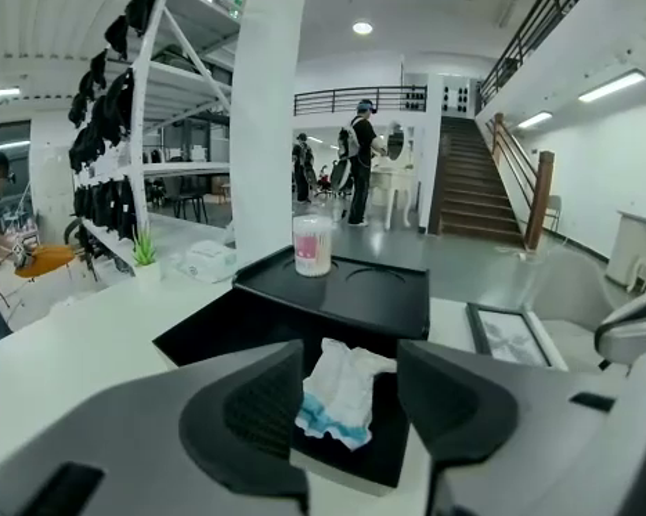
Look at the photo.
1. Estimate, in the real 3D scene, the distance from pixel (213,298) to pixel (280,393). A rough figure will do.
33 cm
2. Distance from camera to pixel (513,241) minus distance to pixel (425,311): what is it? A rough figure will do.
197 cm
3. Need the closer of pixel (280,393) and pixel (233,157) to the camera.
Pixel (280,393)
